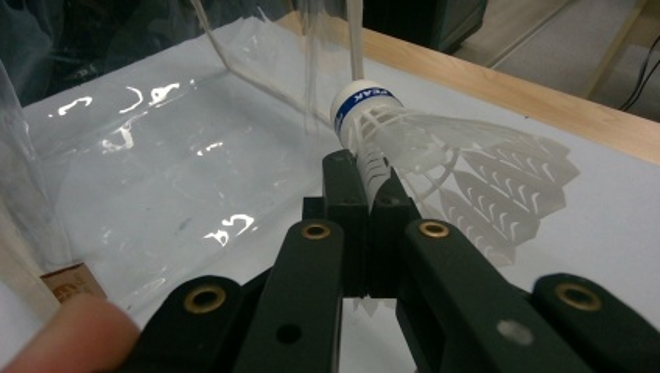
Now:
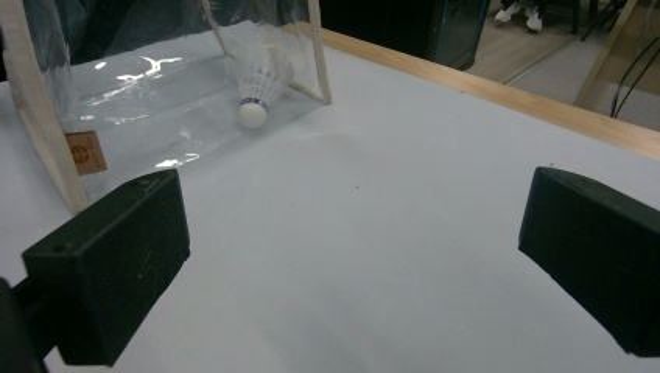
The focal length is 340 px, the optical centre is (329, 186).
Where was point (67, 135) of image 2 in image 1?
[47, 278]
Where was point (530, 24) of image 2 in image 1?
out of view
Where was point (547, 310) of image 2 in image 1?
out of view
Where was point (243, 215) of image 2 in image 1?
hidden
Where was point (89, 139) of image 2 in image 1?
[77, 274]
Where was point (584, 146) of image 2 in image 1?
out of view
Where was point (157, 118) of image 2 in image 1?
[161, 180]
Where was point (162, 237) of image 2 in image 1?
on the gripper
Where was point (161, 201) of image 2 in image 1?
on the gripper
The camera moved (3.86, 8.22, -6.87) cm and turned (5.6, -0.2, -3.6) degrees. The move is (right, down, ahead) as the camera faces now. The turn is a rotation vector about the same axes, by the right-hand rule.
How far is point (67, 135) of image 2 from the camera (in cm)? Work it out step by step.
In image 1: (47, 278)
Lens distortion: small
With the camera's turn undone = (47, 278) rotated by (-5.6, 0.2, 3.6) degrees = (34, 296)
Shift in y = 296 - 135 = 161 px
Pixels from centre = 296 - 186 = 110 px
Depth = (focal length × move down - pixels from centre × move ahead) / shift = (340 × 8.22 - 110 × (-6.87)) / 161 = (2794.8 - (-755.7)) / 161 = 3550.5 / 161 = 22.1 cm
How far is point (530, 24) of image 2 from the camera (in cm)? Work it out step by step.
In image 1: out of view, so can't triangulate
Depth by eye ≈ 268.8 cm
